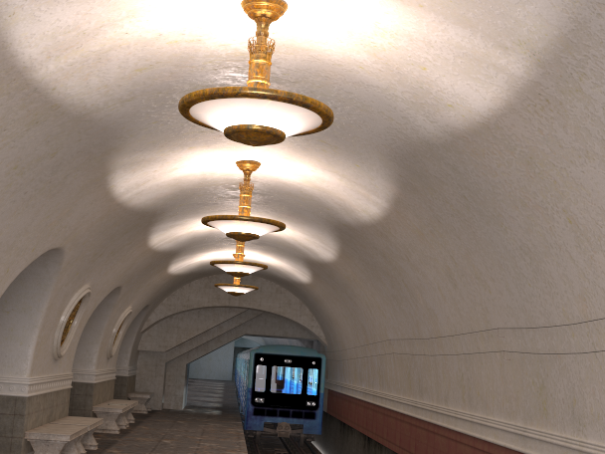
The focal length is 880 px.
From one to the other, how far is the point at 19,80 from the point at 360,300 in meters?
11.1

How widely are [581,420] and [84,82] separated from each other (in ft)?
15.7

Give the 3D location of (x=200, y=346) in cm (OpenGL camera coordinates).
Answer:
(-311, -366, -2682)

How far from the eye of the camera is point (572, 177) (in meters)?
6.03

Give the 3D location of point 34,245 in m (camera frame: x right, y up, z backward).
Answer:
(-2.92, -0.20, -9.55)

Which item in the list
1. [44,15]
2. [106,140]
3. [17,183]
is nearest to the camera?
[44,15]

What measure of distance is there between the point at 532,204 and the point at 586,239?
24.6 inches

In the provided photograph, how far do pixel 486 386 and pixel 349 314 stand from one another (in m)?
8.67

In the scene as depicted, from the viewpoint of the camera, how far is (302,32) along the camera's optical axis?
6260mm

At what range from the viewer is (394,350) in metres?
15.0

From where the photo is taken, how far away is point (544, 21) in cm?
483

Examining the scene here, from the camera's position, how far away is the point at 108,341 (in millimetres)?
18872

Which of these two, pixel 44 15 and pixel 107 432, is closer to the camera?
pixel 44 15

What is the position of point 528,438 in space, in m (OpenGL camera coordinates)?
(2.16, -2.02, -8.46)

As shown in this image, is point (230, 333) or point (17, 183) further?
point (230, 333)

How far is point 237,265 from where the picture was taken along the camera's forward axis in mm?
14851

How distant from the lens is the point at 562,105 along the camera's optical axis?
215 inches

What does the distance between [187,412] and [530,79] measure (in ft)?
70.4

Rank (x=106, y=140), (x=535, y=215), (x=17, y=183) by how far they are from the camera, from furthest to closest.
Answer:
1. (x=106, y=140)
2. (x=17, y=183)
3. (x=535, y=215)

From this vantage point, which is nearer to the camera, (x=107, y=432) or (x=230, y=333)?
(x=107, y=432)

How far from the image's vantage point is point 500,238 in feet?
26.1

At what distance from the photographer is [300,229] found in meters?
14.7

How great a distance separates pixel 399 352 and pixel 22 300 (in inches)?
244
